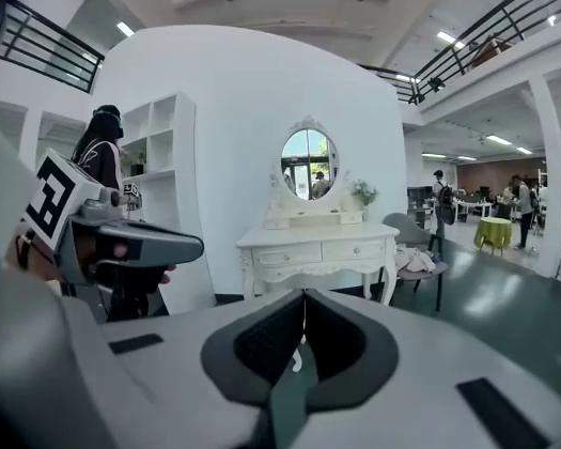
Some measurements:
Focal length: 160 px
Find a dressing table. Give the pixel, then the depth in cm. Write "n/a" for anything that's not in the picture.
[317, 247], 91cm

How far does point [296, 111] sit from point [268, 152] (cm)? Roughly is fine. Digits only.
41

